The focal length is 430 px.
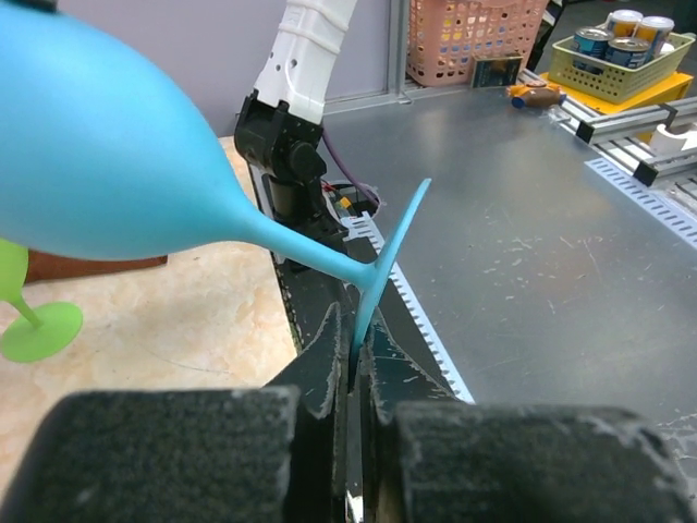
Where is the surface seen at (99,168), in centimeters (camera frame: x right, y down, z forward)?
(-6.6, -2.4, 11.0)

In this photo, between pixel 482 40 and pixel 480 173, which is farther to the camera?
pixel 482 40

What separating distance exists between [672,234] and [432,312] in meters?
0.32

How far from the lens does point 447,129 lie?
698 millimetres

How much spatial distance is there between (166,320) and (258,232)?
34.9 cm

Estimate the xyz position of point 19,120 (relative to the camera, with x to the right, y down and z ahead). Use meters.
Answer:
(-0.081, -0.034, 0.101)

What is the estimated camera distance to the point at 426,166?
622 millimetres

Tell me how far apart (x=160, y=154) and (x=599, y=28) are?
122.8cm

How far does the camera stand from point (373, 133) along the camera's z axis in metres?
0.69

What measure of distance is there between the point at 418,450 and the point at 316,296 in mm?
425

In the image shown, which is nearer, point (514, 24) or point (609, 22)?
point (514, 24)

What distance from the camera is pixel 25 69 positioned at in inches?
3.97

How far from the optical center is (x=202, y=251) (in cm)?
51.0

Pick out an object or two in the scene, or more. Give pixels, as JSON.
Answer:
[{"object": "blue wine glass", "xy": [98, 163]}]

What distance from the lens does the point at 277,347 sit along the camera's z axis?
1.354 ft

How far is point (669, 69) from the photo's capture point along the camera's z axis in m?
1.03

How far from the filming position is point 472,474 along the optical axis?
0.099ft

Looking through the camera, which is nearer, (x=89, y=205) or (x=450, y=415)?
(x=450, y=415)
